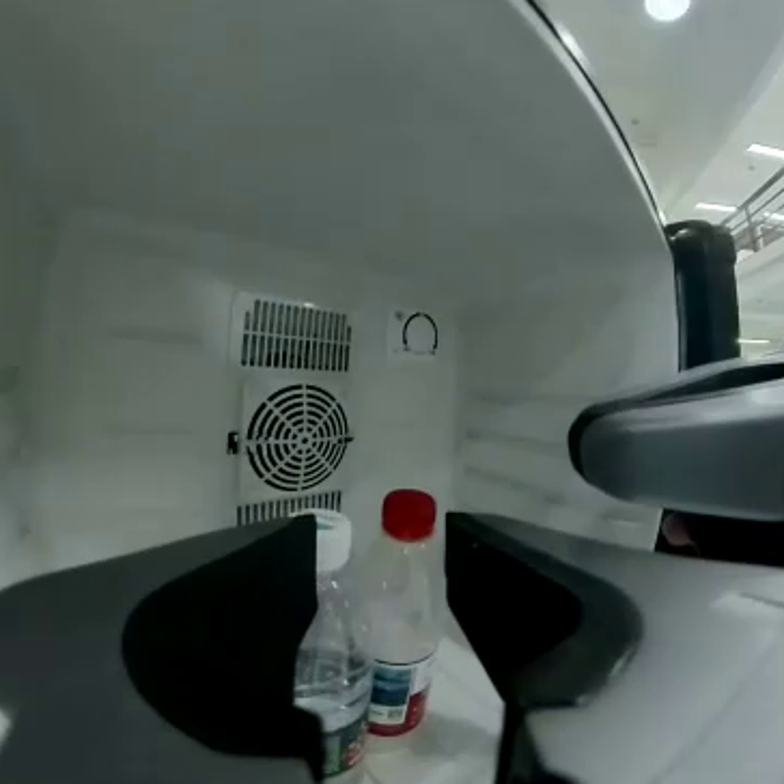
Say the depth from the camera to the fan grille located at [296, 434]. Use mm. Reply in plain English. About 230 mm from the camera.
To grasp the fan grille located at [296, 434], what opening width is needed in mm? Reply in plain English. 78 mm
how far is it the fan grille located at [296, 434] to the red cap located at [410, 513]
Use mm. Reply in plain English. About 102 mm, straight-line.
